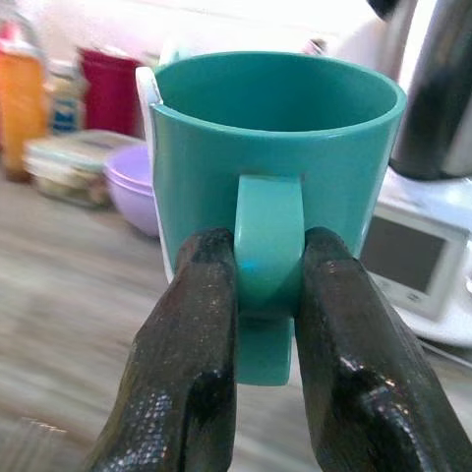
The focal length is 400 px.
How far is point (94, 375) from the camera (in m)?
0.24
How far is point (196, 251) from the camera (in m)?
0.08
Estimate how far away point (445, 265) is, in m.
0.32
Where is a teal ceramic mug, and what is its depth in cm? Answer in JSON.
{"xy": [271, 143], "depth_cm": 9.1}
